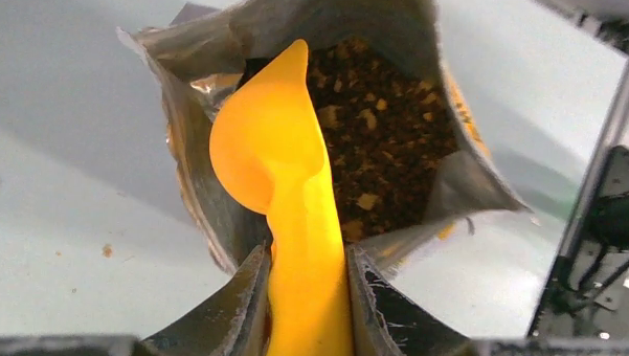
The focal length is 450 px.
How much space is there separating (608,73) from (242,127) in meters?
0.61

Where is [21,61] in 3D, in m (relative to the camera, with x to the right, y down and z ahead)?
(-0.313, -0.124, 0.487)

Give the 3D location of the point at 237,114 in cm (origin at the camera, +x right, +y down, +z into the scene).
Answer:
(-3.0, -2.4, 17.6)

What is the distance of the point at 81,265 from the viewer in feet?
1.47

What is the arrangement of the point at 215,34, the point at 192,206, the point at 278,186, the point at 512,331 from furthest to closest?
the point at 512,331 → the point at 215,34 → the point at 192,206 → the point at 278,186

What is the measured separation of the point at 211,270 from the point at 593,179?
47.6 centimetres

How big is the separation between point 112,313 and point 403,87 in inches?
13.89

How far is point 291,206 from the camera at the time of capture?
0.14 m

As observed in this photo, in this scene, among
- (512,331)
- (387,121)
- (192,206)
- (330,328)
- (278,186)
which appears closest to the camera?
(330,328)

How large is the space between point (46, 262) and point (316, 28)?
350 millimetres

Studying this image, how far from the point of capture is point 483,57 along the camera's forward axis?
0.57 m

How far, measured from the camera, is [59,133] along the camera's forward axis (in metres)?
0.47

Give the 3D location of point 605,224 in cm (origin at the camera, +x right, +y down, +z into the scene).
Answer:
(33.9, 5.4, 51.4)

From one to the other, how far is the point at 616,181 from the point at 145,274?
56.4cm

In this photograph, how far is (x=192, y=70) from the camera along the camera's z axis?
26.0 centimetres

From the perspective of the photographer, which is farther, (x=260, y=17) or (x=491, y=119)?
(x=491, y=119)

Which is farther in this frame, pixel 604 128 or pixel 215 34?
pixel 604 128

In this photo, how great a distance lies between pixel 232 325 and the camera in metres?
0.08

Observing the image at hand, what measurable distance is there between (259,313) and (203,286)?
1.260 ft

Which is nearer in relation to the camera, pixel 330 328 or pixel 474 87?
pixel 330 328

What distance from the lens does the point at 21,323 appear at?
42.8 centimetres

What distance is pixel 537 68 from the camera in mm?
580

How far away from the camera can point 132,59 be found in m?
0.51
